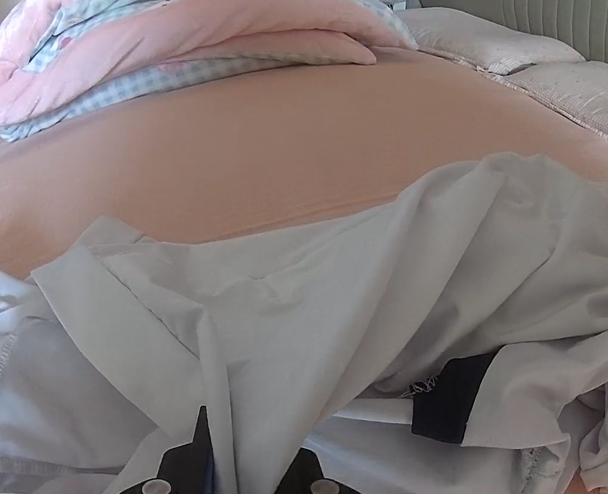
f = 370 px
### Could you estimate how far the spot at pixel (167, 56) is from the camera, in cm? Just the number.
58.9

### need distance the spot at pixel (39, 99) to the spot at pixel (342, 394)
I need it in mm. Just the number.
731

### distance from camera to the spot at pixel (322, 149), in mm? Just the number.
376

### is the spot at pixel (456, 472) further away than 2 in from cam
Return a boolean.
true

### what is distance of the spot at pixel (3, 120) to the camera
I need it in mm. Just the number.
505

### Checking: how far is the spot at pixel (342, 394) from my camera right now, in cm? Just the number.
9.9

